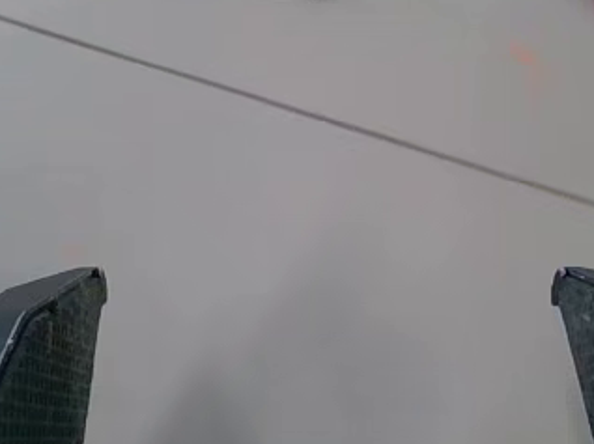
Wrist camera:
Question: camera distance: the spot at pixel (83, 275) less than the spot at pixel (325, 150)?
Answer: Yes.

Question: How far is it from the spot at pixel (258, 338) over to the spot at pixel (325, 150) in cm?
Answer: 8.1 cm.

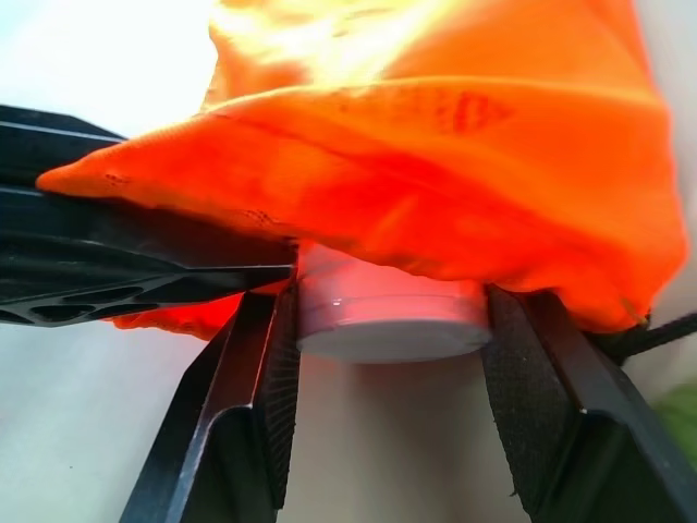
Question: How far is it from the spot at pixel (231, 368) over to the spot at pixel (454, 229) in cm?
Answer: 3.8 cm.

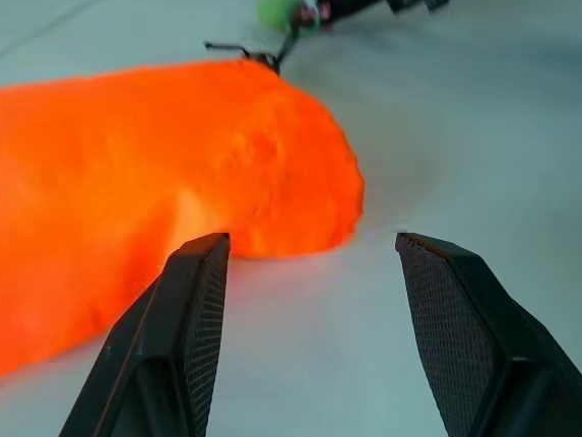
Question: How far is it from the spot at pixel (468, 409) over to the spot at pixel (318, 241) in cm?
Answer: 10.1 cm.

